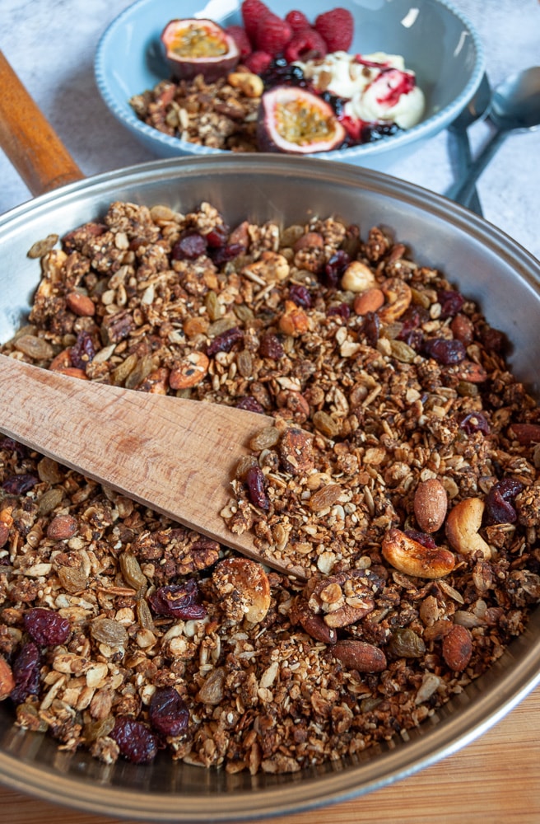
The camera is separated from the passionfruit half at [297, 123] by 63.4 cm.
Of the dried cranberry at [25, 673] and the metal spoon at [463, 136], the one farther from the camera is the metal spoon.
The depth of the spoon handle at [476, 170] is 65.0 cm.
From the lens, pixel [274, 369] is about 50.3 cm away.
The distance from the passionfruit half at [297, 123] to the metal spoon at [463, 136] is 12.0 cm.
